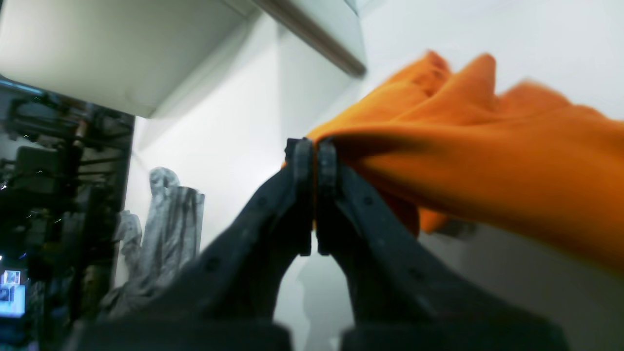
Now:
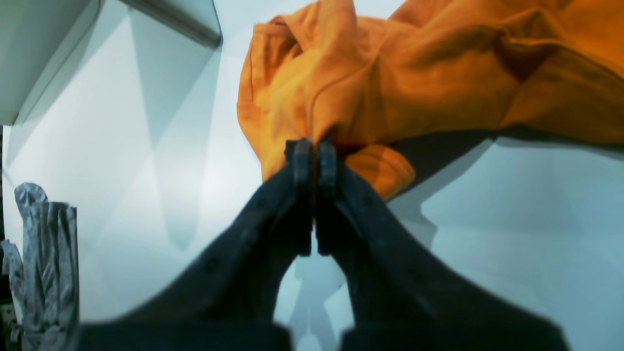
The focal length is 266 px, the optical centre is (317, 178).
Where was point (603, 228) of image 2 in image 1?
out of view
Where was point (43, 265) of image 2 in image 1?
[167, 236]
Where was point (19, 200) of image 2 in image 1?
[152, 180]
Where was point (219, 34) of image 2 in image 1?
[364, 66]
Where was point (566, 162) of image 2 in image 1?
out of view
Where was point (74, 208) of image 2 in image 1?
[202, 195]
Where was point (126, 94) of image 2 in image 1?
[263, 106]
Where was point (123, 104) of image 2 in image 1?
[260, 115]
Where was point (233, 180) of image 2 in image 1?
hidden
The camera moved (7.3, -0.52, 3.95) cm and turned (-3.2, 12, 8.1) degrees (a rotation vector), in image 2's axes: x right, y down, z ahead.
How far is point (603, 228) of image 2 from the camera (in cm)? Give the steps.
Match in image 1: out of view, so can't triangulate
Depth ≈ 14.0 cm
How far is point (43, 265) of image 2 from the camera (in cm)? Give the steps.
Match in image 1: (167, 236)
Lens distortion: too large to triangulate
Depth ≈ 48.2 cm
